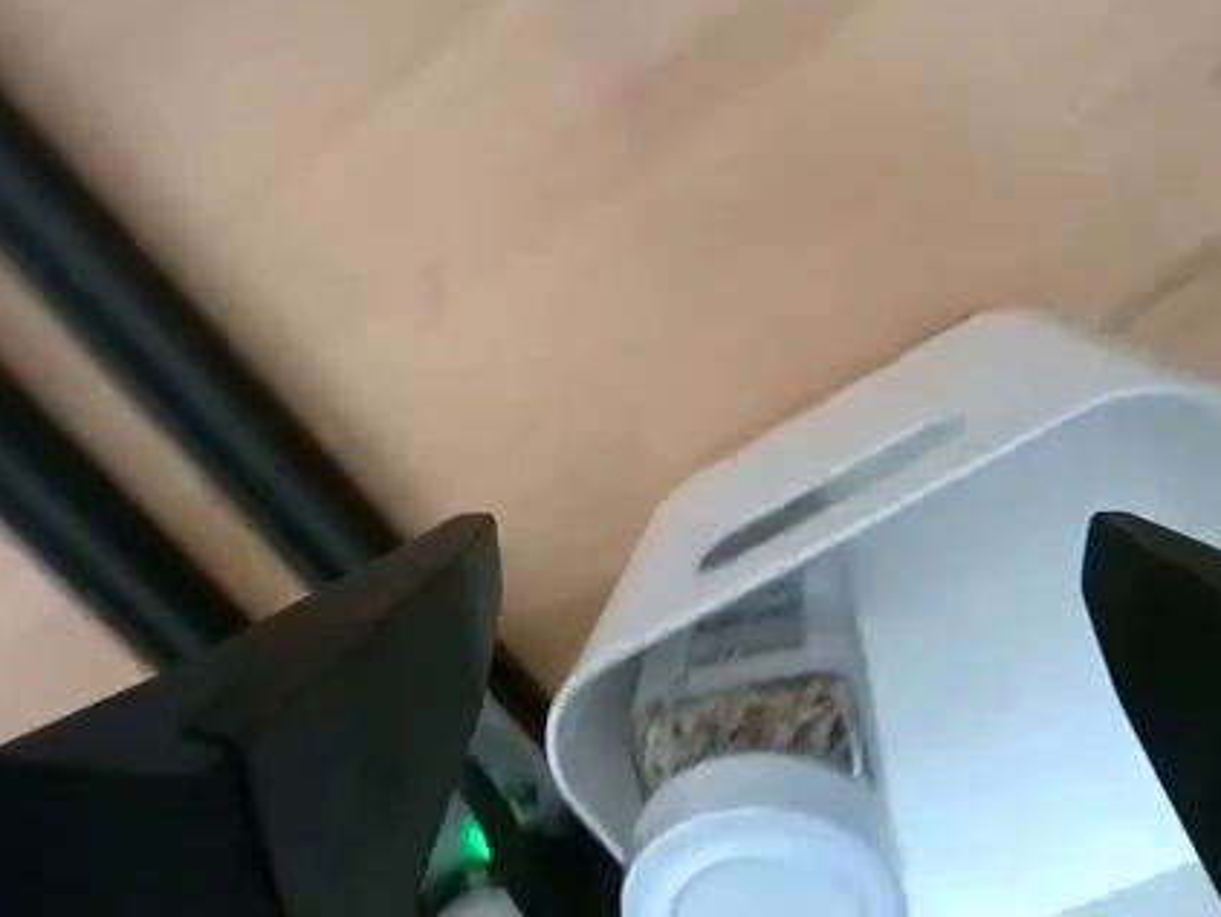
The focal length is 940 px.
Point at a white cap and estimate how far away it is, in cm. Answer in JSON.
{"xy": [759, 831], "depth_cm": 13.7}
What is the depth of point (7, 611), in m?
0.249
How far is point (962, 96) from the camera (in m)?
0.201
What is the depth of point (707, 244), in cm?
21.5
